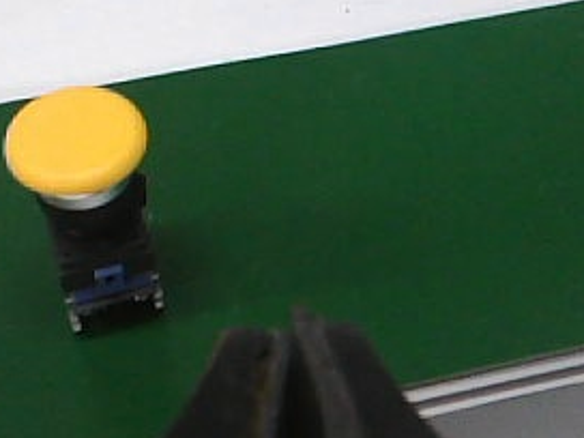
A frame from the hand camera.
Tell me if the yellow button @ (x=78, y=138) would slide into a 0.051 m opening without touching the sides. (Y/N) Answer: Y.
From the camera, how far is the yellow button @ (x=78, y=138)? [meters] Just the number. Answer: 0.274
